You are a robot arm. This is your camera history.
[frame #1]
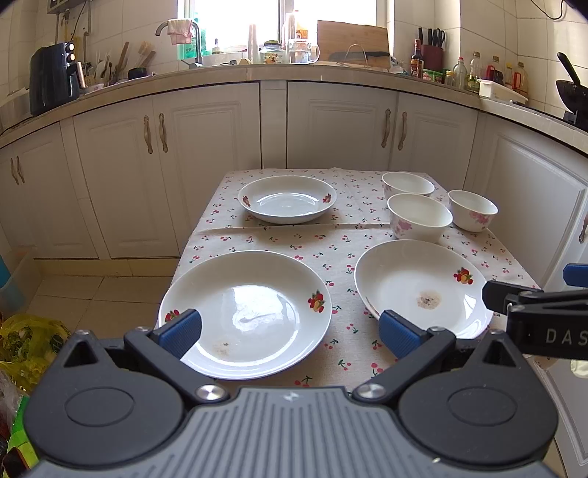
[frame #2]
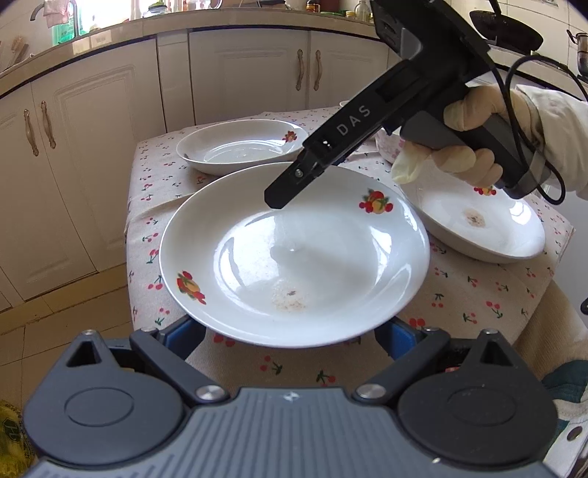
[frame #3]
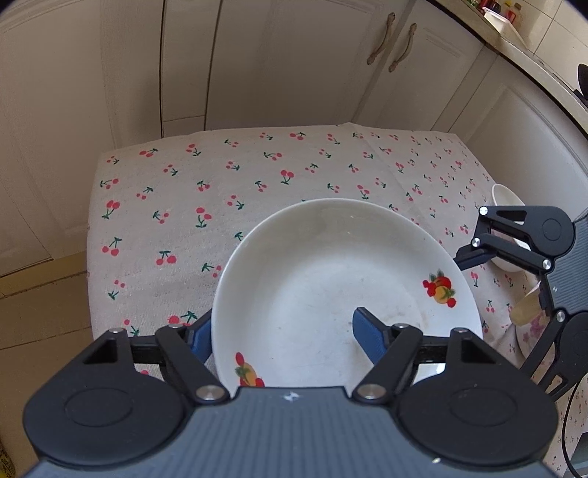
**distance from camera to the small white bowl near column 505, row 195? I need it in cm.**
26.5

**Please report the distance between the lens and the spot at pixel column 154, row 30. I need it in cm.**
27.3

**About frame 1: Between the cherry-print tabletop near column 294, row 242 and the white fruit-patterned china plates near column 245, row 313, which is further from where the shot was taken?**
cherry-print tabletop

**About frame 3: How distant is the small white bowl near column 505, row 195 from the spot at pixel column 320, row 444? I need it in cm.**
36.3

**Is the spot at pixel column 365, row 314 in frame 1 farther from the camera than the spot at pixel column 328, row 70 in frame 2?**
No.

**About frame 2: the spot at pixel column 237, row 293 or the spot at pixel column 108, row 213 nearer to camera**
spot at pixel column 237, row 293

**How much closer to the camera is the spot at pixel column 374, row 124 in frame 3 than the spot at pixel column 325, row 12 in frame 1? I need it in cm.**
32.4

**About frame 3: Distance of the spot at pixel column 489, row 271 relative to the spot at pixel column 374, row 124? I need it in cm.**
57.1

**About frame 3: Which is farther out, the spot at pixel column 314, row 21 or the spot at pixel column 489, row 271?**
spot at pixel column 314, row 21

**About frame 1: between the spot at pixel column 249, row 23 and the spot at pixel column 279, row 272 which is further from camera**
spot at pixel column 249, row 23

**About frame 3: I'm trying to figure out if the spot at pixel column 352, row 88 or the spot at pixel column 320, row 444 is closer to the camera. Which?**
spot at pixel column 320, row 444

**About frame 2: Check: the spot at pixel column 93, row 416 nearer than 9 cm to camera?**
Yes.

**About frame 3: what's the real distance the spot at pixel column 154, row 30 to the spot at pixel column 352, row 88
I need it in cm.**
44.0

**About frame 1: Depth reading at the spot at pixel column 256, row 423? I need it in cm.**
5.0

